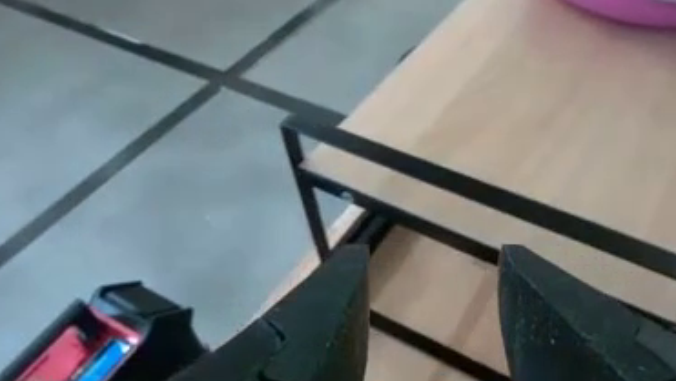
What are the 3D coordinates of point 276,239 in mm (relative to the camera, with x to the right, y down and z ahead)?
(-163, 132, 1632)

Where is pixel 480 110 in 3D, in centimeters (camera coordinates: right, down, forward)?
(8.3, -4.6, 33.4)

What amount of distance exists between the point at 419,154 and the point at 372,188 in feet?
0.116

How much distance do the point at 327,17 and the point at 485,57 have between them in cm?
217.3

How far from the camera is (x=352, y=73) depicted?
2136mm

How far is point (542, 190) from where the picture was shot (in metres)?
0.285

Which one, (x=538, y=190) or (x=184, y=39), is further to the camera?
(x=184, y=39)

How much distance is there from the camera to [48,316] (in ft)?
5.134

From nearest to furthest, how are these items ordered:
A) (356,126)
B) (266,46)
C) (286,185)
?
1. (356,126)
2. (286,185)
3. (266,46)

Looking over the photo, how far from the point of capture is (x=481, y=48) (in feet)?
1.242

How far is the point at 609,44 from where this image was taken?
36.1 centimetres

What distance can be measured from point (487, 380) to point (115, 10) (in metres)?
2.753

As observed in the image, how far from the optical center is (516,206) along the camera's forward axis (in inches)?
9.35

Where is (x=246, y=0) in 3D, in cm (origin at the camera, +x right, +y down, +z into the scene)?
(-39.8, -84.2, 262.9)

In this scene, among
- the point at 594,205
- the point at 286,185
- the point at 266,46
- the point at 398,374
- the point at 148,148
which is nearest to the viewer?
the point at 594,205

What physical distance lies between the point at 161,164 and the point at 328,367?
76.56 inches

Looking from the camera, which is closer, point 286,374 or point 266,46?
point 286,374

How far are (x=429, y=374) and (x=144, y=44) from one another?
2.371 m

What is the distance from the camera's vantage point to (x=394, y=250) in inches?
18.04

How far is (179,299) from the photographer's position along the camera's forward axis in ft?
5.049

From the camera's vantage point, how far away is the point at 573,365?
7.3cm

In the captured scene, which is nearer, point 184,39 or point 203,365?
point 203,365

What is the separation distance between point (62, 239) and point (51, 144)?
18.77 inches
